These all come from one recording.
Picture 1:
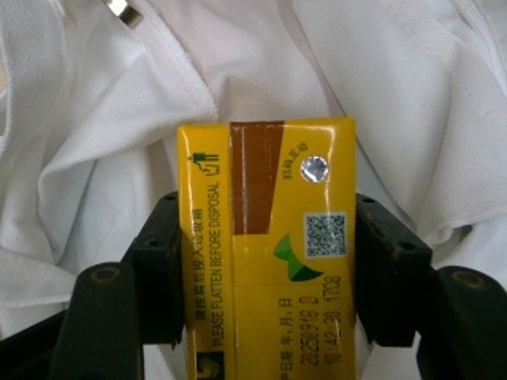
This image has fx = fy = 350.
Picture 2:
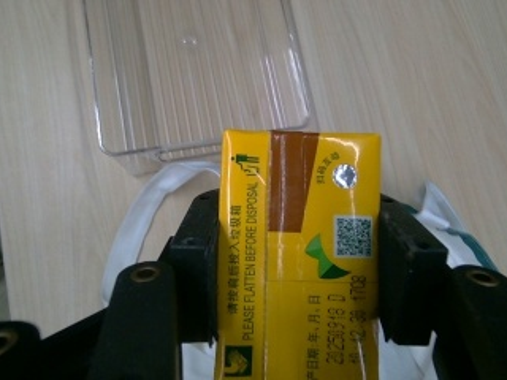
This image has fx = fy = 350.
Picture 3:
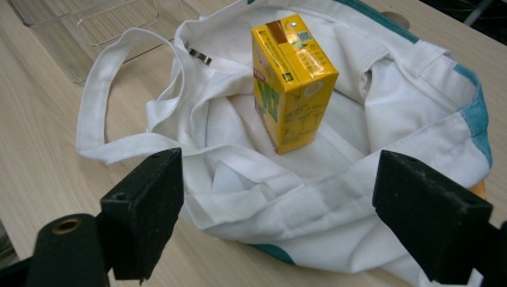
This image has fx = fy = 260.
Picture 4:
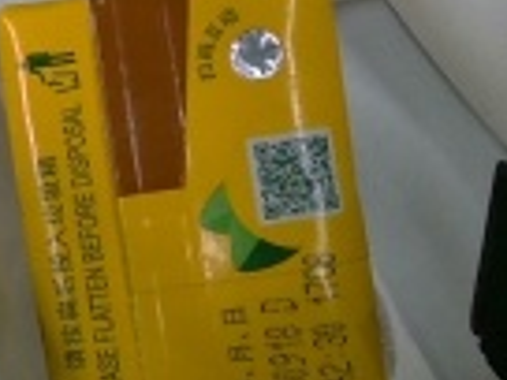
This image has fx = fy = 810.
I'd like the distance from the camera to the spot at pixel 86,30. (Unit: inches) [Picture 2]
About 13in
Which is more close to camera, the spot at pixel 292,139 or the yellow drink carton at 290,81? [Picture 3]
The yellow drink carton at 290,81
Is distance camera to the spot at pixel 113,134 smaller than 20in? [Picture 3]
Yep
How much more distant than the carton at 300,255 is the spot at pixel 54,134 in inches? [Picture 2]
About 9in
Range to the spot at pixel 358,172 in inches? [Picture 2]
About 3in
